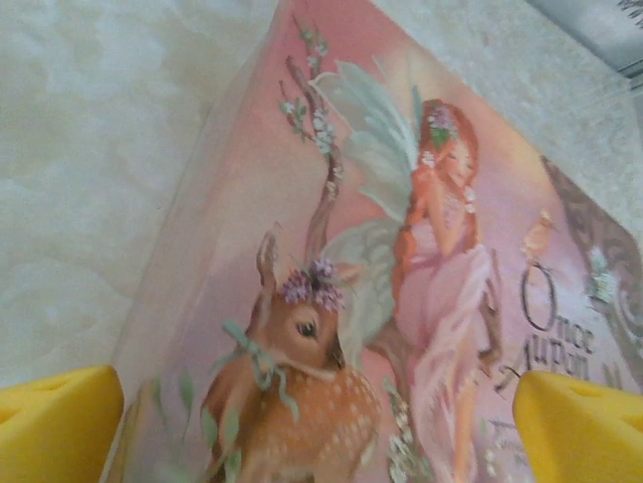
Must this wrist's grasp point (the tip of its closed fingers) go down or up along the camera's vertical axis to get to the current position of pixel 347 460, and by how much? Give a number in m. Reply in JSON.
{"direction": "down", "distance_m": 0.017}

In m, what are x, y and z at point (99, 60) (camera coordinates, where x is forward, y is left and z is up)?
(0.162, 0.089, 0.076)

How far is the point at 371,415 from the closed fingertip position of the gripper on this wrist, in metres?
0.018

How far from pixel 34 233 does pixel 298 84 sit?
10.8cm

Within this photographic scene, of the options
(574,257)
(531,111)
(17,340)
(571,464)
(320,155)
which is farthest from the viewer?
(531,111)

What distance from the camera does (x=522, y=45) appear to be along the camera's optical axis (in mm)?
392

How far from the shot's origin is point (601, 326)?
182 mm

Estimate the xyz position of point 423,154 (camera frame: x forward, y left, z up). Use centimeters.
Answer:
(13.2, -3.6, 3.0)

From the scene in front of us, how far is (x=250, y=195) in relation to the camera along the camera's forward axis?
0.302 ft

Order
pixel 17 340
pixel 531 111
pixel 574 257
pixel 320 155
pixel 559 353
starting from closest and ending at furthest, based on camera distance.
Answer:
pixel 320 155
pixel 17 340
pixel 559 353
pixel 574 257
pixel 531 111

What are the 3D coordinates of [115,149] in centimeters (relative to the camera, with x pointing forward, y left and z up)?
(15.9, 8.1, 3.9)

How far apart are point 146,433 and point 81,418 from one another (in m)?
0.019

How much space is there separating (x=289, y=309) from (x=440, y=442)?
6.3cm

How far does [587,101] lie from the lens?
0.463 m

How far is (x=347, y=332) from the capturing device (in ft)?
0.331

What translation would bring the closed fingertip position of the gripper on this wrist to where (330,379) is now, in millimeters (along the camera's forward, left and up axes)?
(2, -3, 2)

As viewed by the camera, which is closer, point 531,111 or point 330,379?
point 330,379

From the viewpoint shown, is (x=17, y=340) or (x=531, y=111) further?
(x=531, y=111)

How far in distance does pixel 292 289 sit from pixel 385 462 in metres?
0.051

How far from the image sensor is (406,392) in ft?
0.358

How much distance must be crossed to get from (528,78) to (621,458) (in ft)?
1.348

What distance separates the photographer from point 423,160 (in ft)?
0.430

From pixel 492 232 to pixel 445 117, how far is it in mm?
46

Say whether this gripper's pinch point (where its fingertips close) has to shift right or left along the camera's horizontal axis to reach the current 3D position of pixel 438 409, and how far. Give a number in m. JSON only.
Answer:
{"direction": "right", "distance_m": 0.036}

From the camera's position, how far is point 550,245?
6.70 inches

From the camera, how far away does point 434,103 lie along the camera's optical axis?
5.54 inches

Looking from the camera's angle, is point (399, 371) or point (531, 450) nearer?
point (531, 450)
